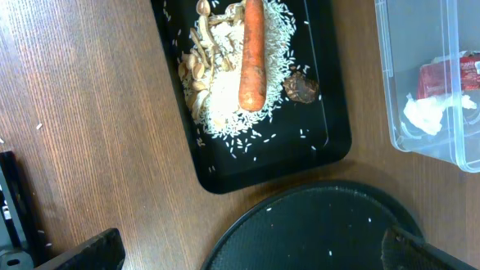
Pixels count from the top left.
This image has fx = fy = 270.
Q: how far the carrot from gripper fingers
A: about 22 centimeters
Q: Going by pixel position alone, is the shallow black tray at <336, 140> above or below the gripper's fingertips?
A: above
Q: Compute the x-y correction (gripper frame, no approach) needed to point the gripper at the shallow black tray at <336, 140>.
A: right: 11 centimeters, down: 7 centimeters
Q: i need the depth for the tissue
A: about 32 centimeters
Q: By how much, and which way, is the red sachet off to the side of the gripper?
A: right: 30 centimeters
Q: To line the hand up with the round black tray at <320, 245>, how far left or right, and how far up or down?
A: right: 9 centimeters, down: 21 centimeters
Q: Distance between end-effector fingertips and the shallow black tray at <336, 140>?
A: about 27 centimeters
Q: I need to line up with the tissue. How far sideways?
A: right: 22 centimeters
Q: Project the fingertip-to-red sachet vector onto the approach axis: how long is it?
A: about 29 centimeters
